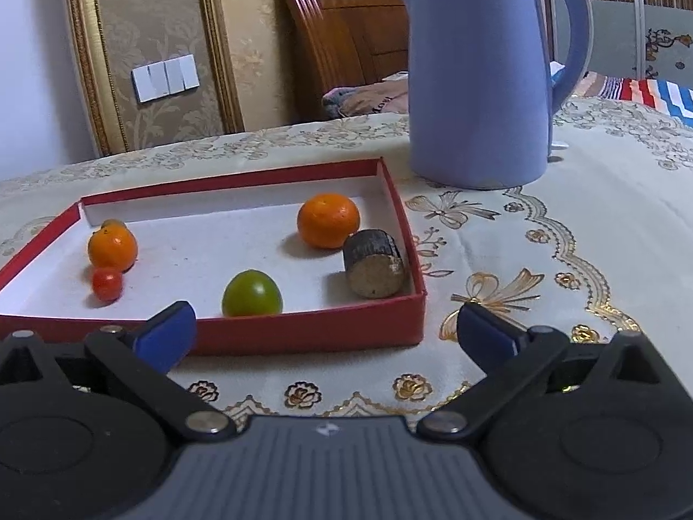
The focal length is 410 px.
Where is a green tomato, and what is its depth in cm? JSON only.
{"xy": [251, 294], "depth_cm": 21.7}
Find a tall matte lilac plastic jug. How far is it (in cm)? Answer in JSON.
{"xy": [484, 100], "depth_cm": 34.0}
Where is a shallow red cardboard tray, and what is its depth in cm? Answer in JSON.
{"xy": [202, 231], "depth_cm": 35.5}
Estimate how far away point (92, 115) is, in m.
0.87
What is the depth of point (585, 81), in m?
1.78
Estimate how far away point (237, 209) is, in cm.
38.3
